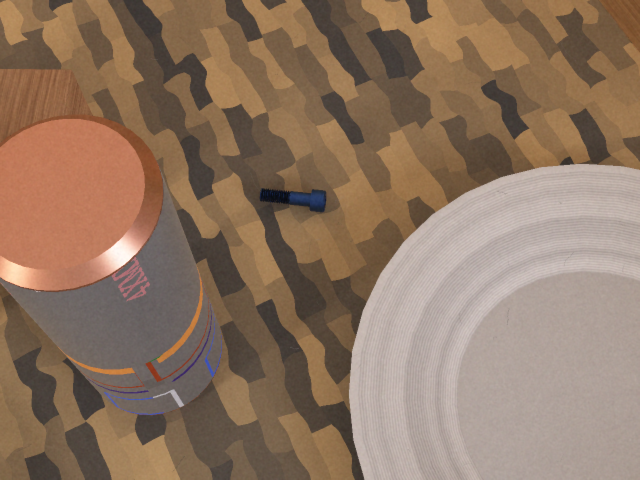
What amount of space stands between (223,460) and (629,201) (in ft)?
0.622

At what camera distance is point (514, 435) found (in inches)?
13.32

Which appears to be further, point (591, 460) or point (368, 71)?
point (368, 71)

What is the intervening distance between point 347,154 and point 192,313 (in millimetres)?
129

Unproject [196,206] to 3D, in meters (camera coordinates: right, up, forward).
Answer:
(-0.053, 0.014, 0.388)

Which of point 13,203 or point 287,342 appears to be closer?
point 13,203

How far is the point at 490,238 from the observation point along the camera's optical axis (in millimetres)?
363

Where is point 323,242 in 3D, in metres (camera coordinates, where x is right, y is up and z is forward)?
(0.001, -0.001, 0.379)

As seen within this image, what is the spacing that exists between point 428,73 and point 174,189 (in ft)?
0.413

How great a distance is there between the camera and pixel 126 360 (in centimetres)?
28.6

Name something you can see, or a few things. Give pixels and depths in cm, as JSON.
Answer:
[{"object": "bolt", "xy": [296, 198], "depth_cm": 38.0}]

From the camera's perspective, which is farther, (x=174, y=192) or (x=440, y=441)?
(x=174, y=192)

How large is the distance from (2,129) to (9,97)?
1.4 centimetres

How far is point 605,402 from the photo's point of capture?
0.343 metres

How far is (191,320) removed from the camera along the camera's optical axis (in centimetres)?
29.8

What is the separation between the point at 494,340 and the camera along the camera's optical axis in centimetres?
35.4

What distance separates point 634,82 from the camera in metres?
0.408

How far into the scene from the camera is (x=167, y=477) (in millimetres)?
339
